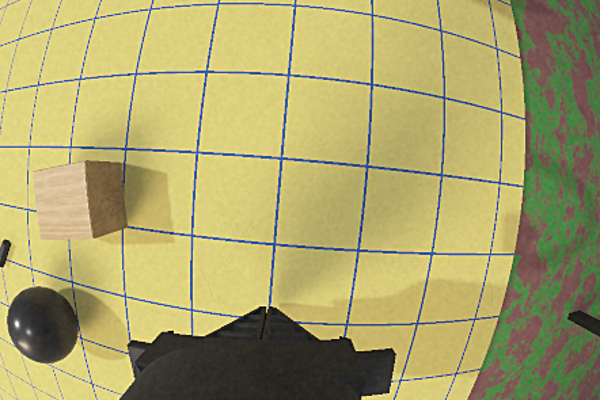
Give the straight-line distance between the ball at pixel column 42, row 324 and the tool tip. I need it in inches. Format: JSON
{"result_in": 5.7}
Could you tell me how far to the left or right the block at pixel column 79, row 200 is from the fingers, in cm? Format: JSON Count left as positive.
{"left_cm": 9.8}
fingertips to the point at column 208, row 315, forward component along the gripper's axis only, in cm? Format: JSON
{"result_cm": 1.2}
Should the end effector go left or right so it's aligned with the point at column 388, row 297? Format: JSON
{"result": "right"}
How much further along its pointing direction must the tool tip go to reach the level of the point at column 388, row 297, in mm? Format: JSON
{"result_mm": 11}
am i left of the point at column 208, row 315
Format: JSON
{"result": false}
